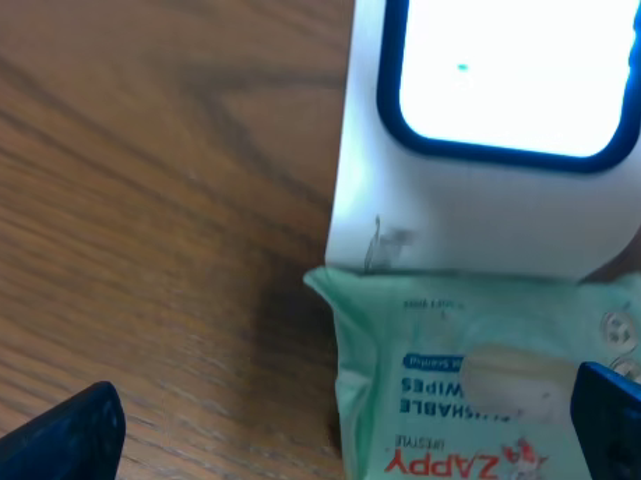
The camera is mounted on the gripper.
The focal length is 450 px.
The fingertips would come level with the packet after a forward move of 50 mm.
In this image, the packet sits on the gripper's right.
